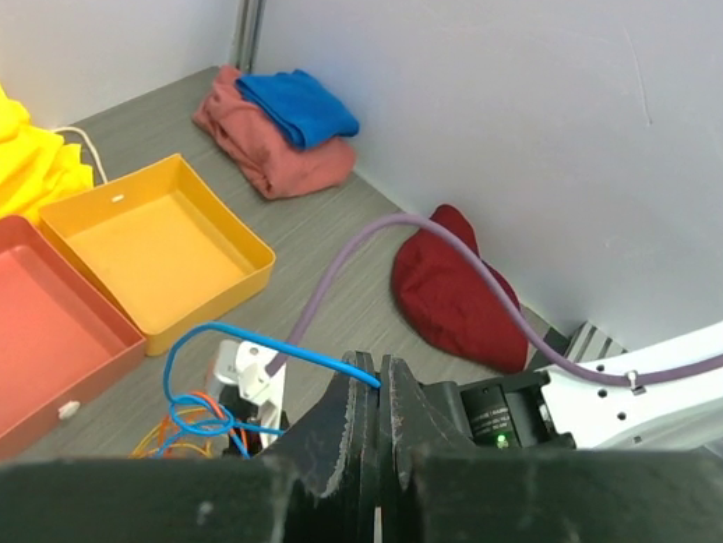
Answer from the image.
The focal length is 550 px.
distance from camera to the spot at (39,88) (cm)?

70.7 centimeters

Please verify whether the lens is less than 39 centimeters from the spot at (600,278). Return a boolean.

false

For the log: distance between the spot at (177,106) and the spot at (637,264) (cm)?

71.7 centimeters

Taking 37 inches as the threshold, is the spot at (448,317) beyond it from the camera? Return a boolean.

false

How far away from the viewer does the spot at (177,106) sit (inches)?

34.0 inches

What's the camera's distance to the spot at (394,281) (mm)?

773 millimeters

